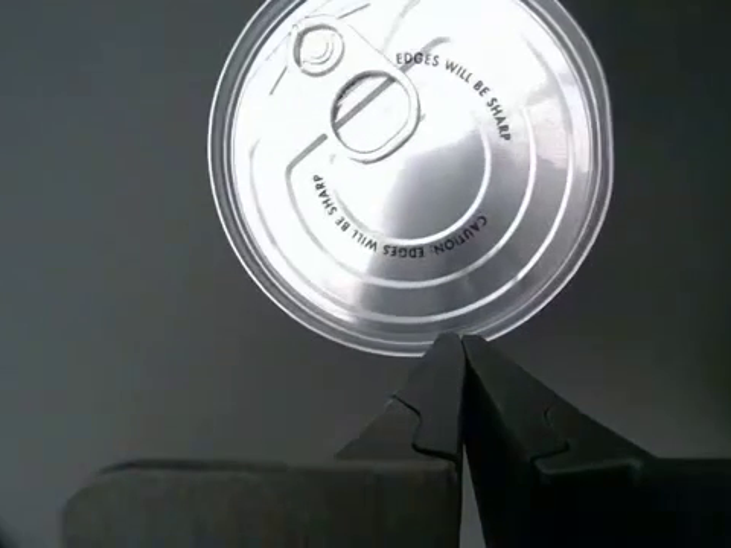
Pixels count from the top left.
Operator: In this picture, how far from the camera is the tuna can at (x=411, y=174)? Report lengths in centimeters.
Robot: 12.8 centimeters
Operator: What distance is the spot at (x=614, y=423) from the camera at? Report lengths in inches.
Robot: 5.1 inches
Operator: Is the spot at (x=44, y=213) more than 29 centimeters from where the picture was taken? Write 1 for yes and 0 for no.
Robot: 0
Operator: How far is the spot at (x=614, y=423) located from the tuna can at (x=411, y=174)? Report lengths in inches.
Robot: 3.5 inches
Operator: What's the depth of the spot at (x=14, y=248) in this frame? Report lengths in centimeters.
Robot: 14.4 centimeters
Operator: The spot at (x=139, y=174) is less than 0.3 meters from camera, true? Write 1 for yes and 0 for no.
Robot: 1
